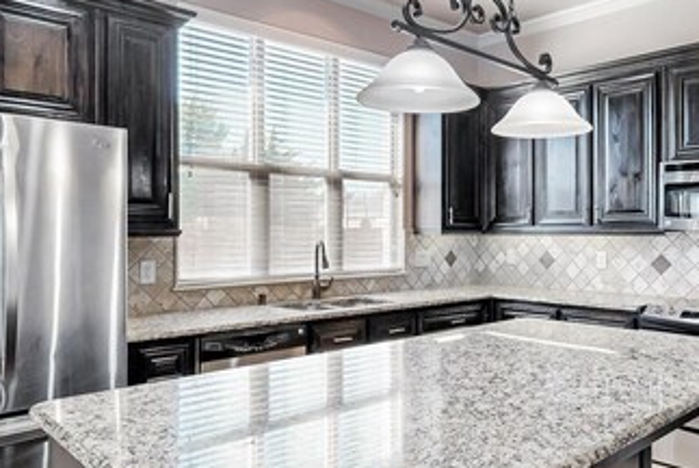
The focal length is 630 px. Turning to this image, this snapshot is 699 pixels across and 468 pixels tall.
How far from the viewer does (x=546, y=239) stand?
190 inches

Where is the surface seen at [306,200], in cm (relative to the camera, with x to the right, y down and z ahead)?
(-27, -23, 430)

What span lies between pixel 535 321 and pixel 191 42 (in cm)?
253

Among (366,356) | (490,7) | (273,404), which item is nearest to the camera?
(273,404)

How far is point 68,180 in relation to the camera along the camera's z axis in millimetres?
2625

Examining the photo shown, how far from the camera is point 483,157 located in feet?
16.0

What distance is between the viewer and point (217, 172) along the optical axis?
389cm

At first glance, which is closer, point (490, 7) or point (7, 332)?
point (7, 332)

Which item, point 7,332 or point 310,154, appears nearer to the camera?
point 7,332

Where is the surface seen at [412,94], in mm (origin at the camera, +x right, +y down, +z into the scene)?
(227, -484, 2156)

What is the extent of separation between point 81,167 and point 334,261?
81.9 inches

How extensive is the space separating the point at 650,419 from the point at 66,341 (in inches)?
85.1

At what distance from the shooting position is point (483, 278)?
17.4 ft

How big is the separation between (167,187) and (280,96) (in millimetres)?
1177

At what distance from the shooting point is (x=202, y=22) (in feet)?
12.5

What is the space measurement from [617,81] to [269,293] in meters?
2.67

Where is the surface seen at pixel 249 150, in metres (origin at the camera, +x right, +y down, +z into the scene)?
(-0.60, -0.52, 4.02)

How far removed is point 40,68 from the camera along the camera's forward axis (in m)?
2.91

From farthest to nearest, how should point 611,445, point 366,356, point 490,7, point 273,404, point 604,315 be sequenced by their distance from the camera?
point 490,7 → point 604,315 → point 366,356 → point 273,404 → point 611,445

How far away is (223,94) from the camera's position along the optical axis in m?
3.92

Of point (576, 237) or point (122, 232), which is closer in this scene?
point (122, 232)

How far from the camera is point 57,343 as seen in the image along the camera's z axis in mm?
2580

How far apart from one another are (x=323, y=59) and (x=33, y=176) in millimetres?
2323
